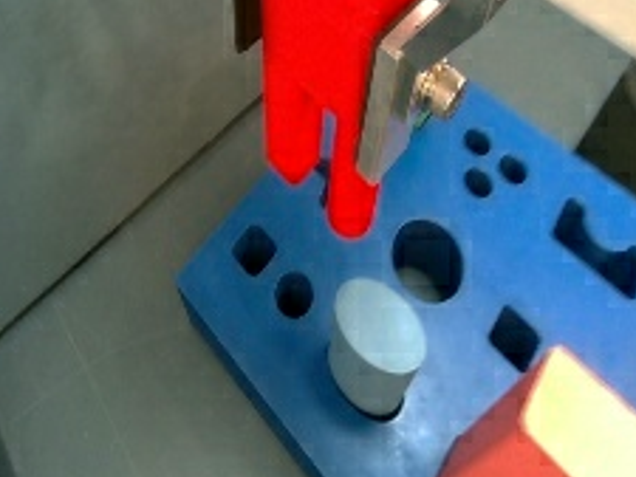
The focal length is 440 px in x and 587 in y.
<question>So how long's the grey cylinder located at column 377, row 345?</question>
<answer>~0.053 m</answer>
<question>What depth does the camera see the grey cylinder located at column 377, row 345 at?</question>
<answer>~0.193 m</answer>
